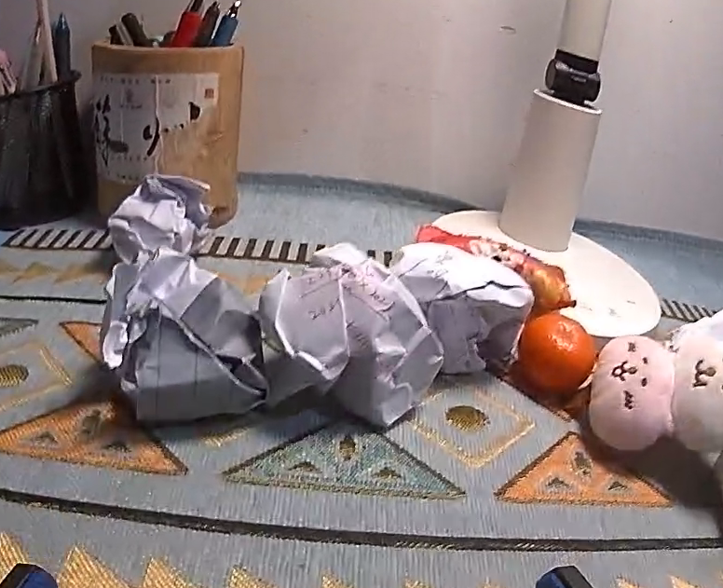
### Tell me if pixel 409,220 is farther away than the patterned woven mat at 204,528. Return a boolean.
true

### What distance is pixel 391,169 from the camera at?
42.5 cm

### Say the depth of pixel 329,167.
42.4 cm

